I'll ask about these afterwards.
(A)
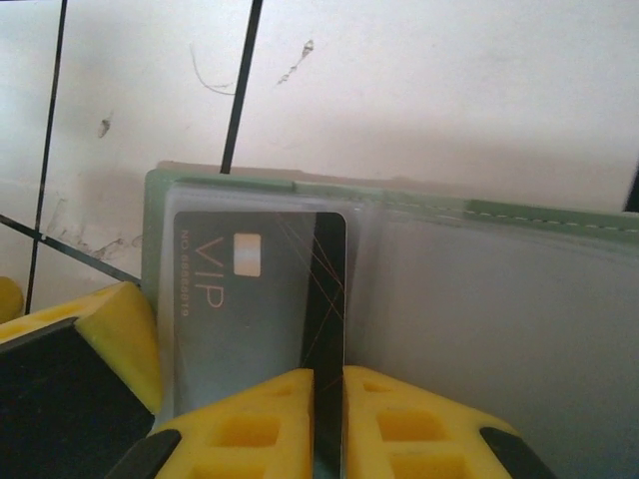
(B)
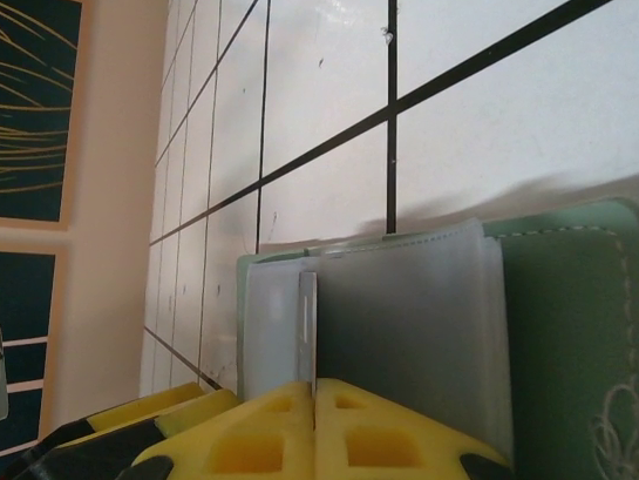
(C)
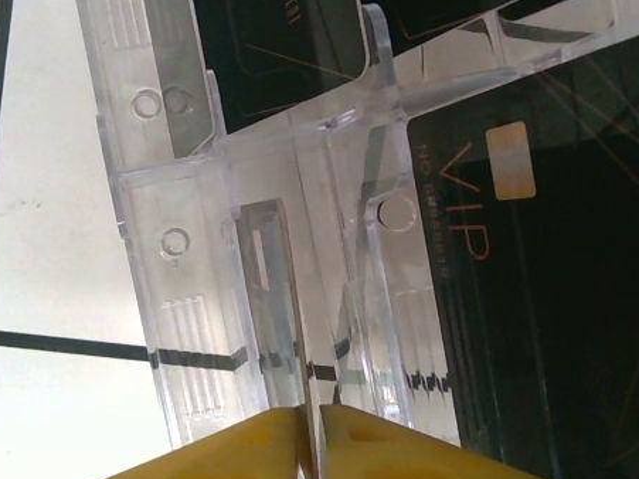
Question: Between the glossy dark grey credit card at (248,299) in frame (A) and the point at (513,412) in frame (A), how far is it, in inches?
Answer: They're about 2.6 in apart.

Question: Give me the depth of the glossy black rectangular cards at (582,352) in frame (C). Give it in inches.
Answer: That's 3.2 in.

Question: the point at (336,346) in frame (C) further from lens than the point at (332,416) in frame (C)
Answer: Yes.

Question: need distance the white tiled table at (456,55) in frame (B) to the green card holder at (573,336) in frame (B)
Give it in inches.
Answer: About 2.4 in, straight-line.

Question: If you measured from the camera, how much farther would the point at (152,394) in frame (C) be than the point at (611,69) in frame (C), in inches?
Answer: I'd say 3.3 in.

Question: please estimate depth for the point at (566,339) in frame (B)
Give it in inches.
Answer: Estimated at 2.7 in.

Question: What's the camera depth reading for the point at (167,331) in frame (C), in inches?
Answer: 5.8 in, roughly.

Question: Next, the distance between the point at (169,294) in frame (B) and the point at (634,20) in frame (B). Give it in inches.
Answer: Around 15.4 in, point to point.

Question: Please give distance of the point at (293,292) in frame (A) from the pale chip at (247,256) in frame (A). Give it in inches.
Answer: Estimated: 0.6 in.

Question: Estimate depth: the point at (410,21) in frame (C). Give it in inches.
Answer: Roughly 3.4 in.

